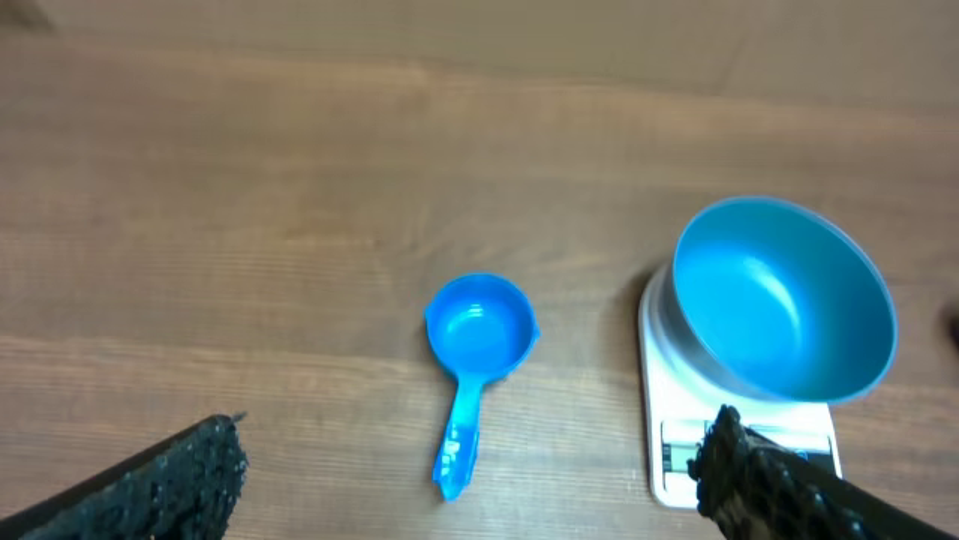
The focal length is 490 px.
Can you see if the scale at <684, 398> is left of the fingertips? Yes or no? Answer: No
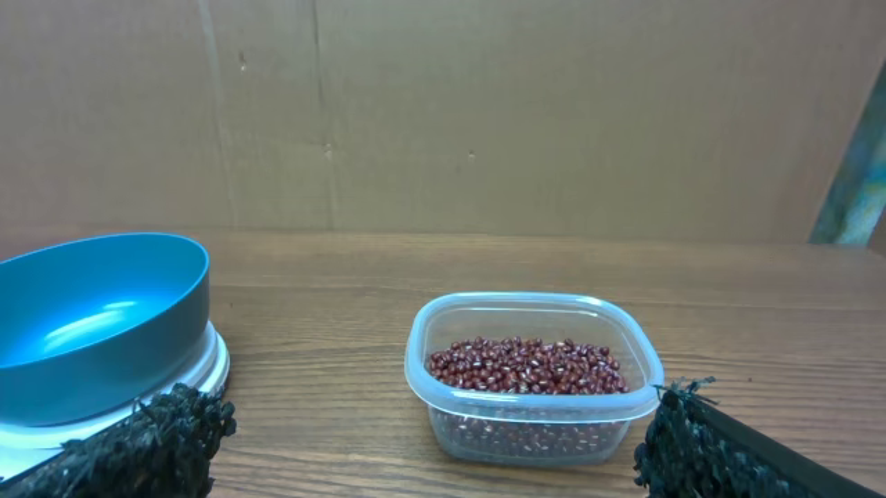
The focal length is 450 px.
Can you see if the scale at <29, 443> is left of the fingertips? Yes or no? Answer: Yes
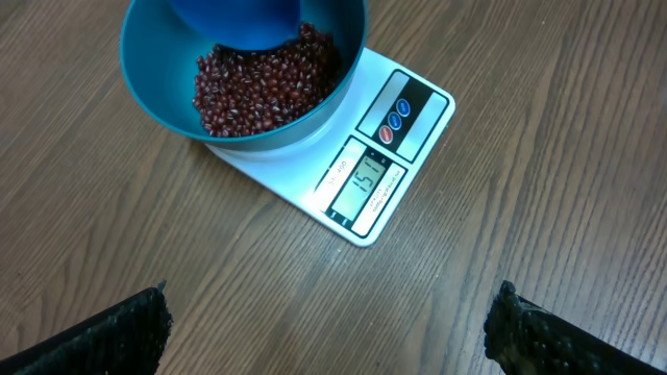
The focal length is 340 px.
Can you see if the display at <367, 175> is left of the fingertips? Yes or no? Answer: No
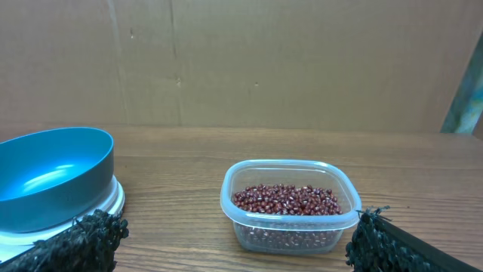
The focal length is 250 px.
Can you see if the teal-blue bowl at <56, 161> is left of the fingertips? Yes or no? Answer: Yes
